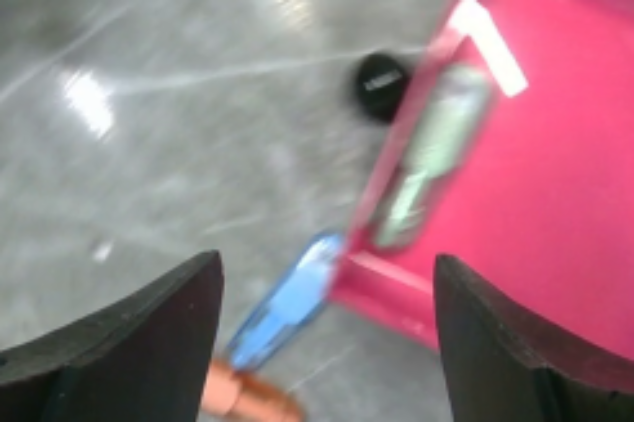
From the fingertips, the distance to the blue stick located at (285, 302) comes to 137 mm.
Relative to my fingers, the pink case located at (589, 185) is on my right.
